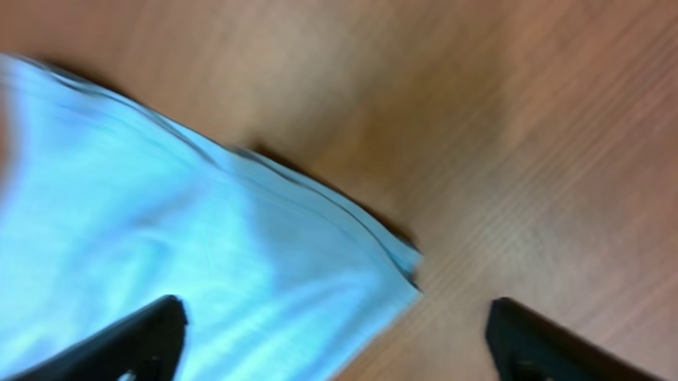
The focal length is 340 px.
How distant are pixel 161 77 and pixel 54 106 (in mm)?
56

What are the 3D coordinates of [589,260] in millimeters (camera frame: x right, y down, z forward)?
(133, 38, 179)

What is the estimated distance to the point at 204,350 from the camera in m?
0.210

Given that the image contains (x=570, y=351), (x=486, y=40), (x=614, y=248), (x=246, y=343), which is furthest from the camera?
(x=246, y=343)

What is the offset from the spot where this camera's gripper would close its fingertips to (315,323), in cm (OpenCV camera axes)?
(-1.2, 4.3, 10.4)

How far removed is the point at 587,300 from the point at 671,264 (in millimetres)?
43

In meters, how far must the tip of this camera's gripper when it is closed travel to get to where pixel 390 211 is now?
0.089

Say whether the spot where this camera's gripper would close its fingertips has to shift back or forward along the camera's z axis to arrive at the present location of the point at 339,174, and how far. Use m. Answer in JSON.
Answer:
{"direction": "forward", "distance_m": 0.077}

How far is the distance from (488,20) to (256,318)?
193 millimetres

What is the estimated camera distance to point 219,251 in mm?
188

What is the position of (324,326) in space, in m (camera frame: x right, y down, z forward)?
(-0.007, 0.080, 0.200)

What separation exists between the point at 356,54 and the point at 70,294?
21.1cm

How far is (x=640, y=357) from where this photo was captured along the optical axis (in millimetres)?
195

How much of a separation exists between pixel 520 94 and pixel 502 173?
0.122 feet

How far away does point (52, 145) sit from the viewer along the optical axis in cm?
17.3

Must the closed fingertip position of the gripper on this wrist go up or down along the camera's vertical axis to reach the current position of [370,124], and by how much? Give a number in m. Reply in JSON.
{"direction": "up", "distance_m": 0.066}

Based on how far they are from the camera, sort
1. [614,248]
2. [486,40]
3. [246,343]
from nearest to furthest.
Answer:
[486,40] → [614,248] → [246,343]

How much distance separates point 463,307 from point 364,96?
0.128 metres

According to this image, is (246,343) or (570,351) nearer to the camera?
(570,351)

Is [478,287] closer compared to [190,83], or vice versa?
[190,83]

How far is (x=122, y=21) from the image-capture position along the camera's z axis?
0.155m

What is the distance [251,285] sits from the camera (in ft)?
0.635

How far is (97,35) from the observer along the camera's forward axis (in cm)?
15.7

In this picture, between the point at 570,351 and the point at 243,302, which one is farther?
the point at 243,302

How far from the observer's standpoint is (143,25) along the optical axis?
155 millimetres

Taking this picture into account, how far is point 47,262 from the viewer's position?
19.4cm

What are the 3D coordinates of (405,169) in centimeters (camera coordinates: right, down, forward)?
(3.4, -1.0, 16.9)
